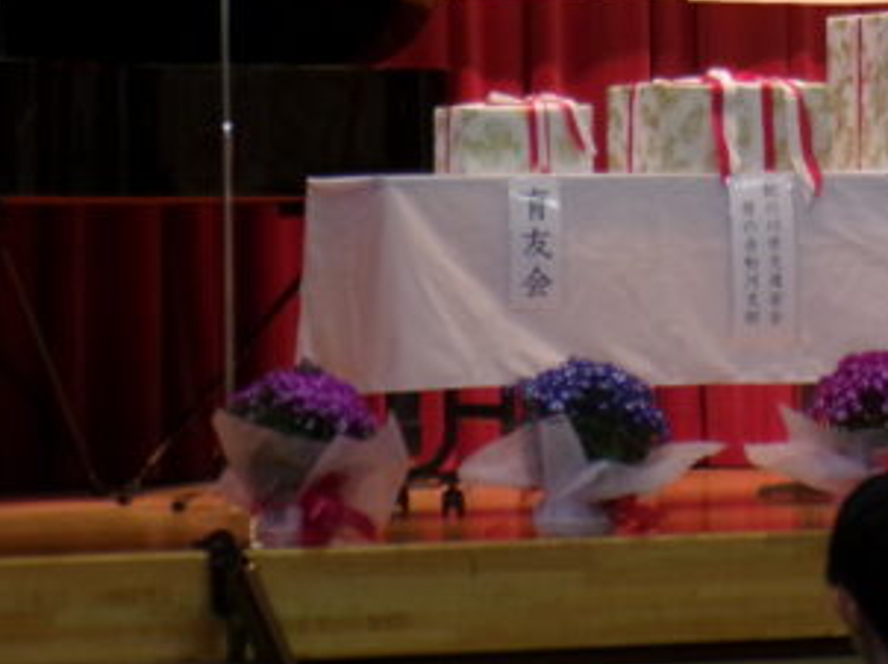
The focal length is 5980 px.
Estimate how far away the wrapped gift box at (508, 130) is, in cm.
1266.9
